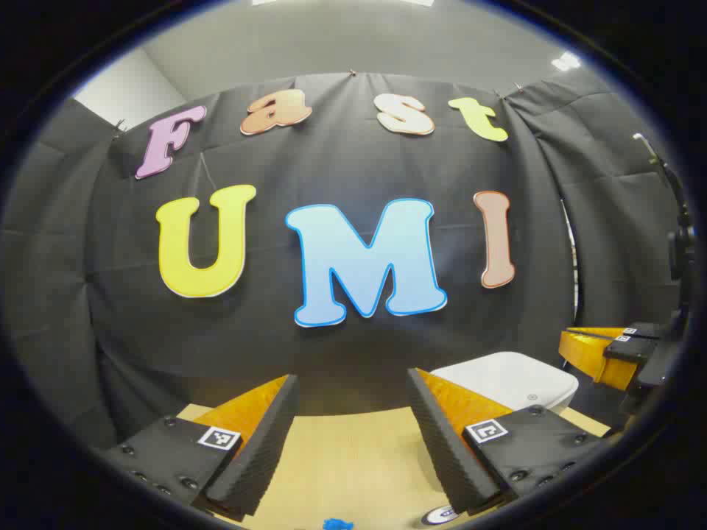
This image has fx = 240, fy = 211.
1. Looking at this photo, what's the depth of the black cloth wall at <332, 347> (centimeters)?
roughly 62.3 cm
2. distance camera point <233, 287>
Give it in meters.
roughly 0.601 m
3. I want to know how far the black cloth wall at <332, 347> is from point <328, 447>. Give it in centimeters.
roughly 33.2 cm
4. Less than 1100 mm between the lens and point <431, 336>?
yes
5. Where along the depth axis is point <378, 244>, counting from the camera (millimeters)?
roughly 610 mm
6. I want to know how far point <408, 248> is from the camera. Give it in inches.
roughly 23.9 in
